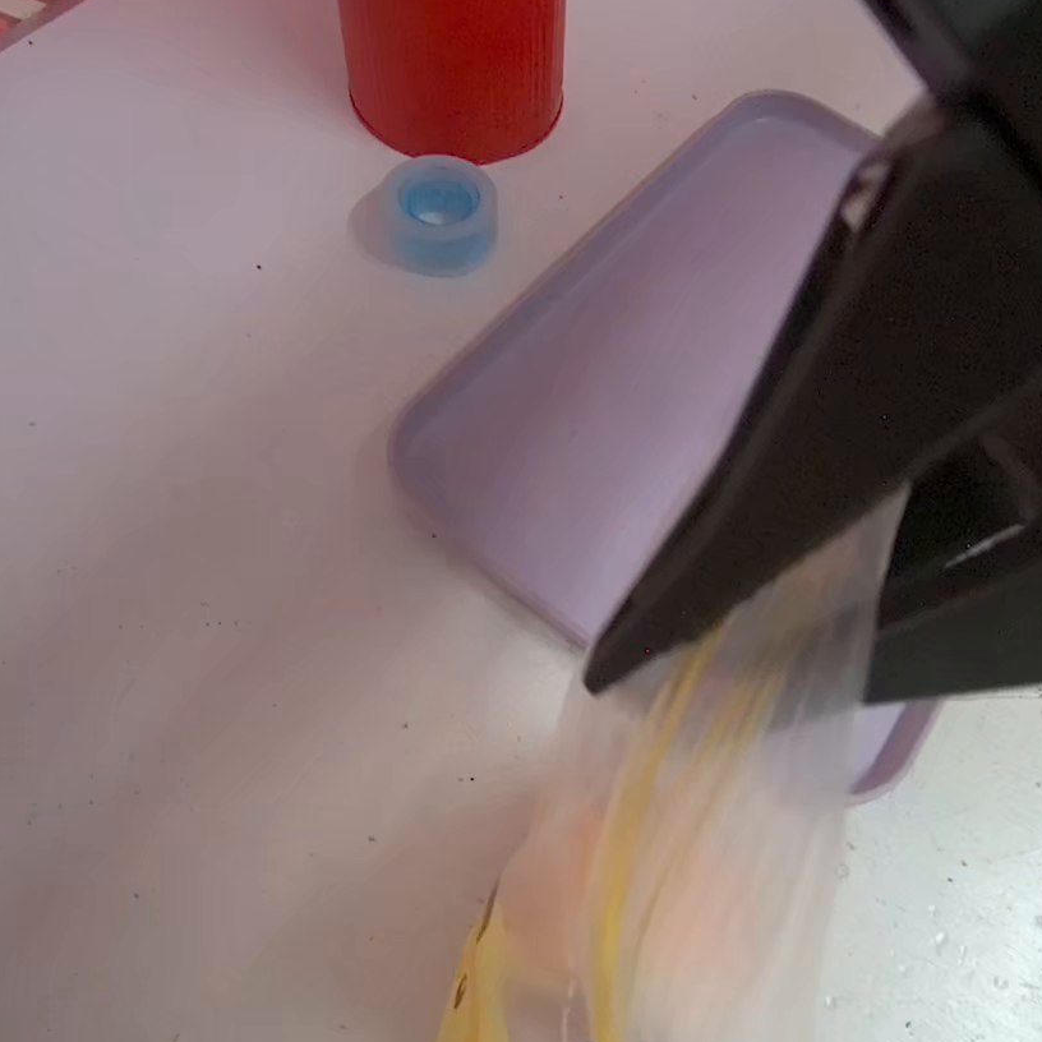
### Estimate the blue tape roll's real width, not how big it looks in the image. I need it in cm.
4.9

